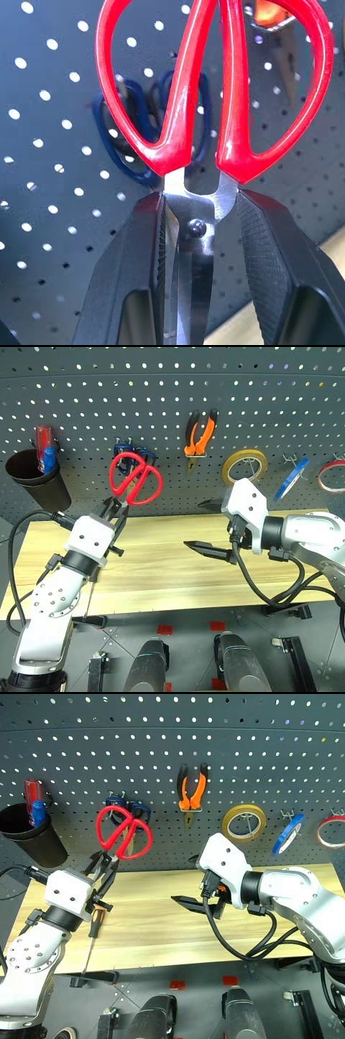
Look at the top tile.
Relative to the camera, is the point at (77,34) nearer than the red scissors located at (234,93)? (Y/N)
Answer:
N.
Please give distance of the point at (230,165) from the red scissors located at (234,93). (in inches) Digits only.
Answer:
0.9
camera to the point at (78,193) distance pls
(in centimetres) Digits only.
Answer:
22.2
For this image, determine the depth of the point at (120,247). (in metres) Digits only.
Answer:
0.071
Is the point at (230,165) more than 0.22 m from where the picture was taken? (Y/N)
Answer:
N.
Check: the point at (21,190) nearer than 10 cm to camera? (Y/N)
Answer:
N.
